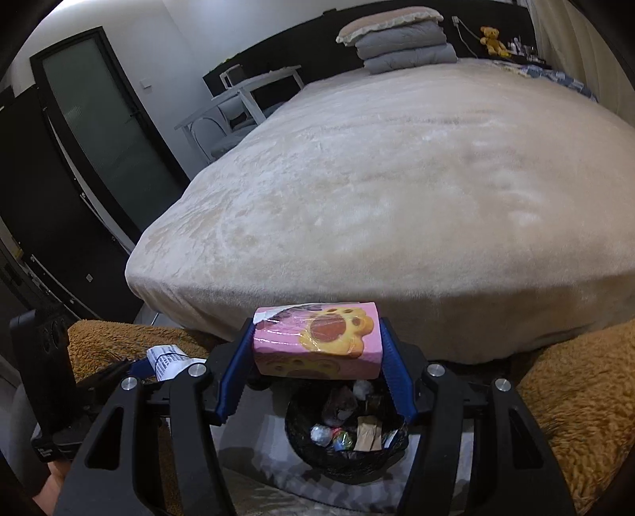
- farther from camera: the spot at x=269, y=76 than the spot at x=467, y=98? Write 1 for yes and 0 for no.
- 1
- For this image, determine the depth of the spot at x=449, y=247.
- 181 millimeters
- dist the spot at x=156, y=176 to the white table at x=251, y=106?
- 918 millimeters
